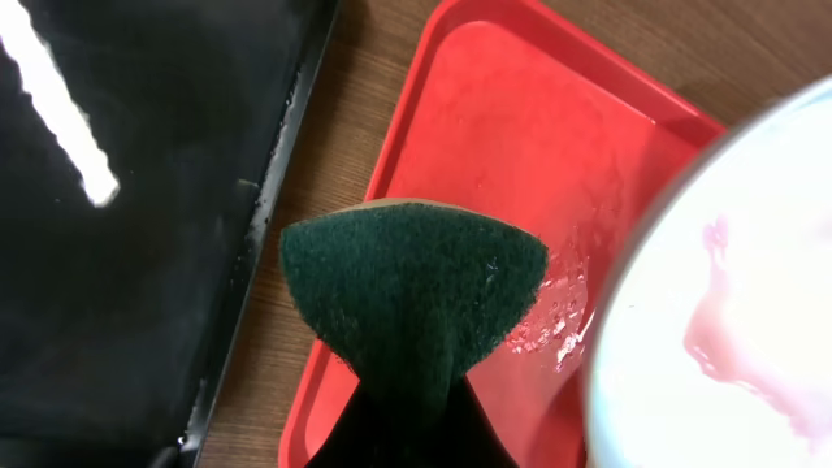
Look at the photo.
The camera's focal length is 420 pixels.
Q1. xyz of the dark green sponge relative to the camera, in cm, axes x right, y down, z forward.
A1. -0.1, 0.7, 7.6

